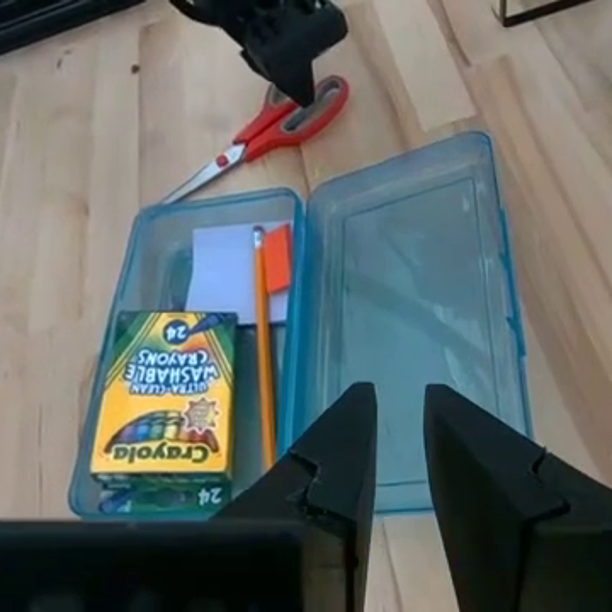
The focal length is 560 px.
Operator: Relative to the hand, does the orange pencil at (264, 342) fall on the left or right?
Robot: Left
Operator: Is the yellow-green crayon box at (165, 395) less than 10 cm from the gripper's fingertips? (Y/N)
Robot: N
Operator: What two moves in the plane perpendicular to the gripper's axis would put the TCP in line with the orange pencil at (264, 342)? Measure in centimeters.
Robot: 6.8 cm left / 8.5 cm down
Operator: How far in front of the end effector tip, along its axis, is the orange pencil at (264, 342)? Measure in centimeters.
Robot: 22.4 cm
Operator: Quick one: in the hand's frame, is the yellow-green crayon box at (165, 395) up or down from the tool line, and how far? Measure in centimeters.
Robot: 9.9 cm down
